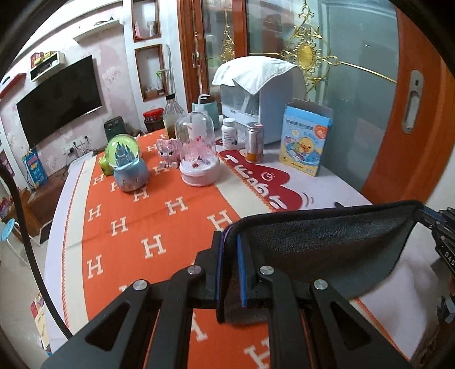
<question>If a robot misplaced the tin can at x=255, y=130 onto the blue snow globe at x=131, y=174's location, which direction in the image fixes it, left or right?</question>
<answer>right</answer>
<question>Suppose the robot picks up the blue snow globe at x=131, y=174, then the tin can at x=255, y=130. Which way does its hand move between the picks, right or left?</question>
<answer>right</answer>
